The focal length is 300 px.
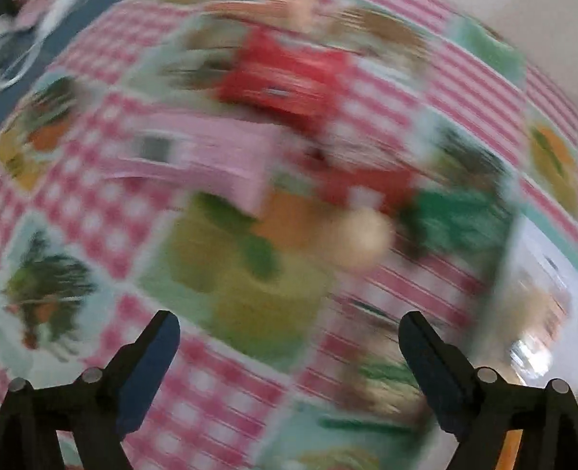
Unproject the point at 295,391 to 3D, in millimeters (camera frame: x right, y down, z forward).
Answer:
(4, 98, 166)

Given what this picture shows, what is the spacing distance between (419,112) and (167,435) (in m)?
0.316

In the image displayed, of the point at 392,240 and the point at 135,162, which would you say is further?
the point at 392,240

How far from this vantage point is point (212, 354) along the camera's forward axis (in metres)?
0.168

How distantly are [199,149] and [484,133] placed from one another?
25.3 cm

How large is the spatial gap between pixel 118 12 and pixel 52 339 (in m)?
0.364

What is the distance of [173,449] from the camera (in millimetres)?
147

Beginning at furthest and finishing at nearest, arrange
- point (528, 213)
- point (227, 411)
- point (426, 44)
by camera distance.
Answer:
point (426, 44) → point (528, 213) → point (227, 411)

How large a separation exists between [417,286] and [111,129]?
264 mm

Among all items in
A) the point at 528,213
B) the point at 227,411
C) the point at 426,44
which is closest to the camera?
the point at 227,411

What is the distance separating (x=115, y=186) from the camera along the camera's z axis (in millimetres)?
188

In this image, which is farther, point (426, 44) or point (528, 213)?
point (426, 44)

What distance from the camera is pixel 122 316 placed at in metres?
0.168

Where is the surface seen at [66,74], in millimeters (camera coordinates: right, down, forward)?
(-237, -171, 212)

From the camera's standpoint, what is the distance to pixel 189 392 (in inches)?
6.29

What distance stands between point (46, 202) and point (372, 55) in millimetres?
319

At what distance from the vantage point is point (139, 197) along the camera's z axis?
188 mm

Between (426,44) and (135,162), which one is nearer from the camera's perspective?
(135,162)

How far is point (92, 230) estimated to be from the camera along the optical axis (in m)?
0.179

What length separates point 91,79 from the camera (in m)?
0.212

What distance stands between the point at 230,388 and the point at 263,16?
309 mm

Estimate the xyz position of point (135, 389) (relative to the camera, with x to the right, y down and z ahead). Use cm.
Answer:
(-4.5, 4.6, 7.0)

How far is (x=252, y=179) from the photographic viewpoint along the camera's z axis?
0.169 metres
